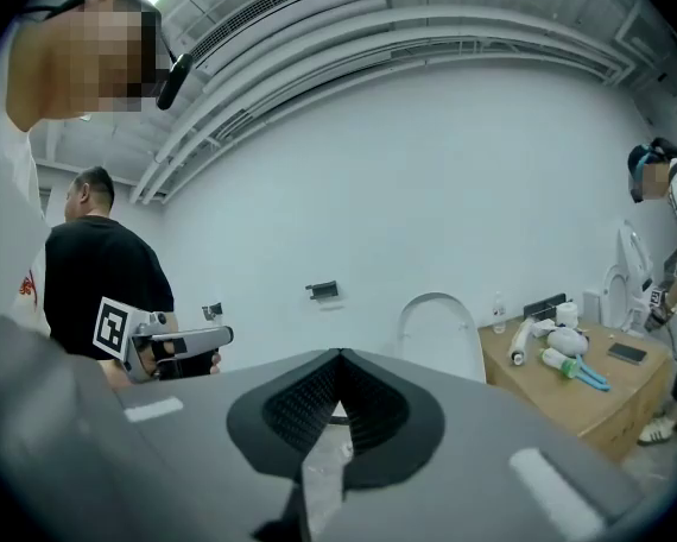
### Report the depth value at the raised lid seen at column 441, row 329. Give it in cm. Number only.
69

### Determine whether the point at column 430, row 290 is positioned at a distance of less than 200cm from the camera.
Yes.

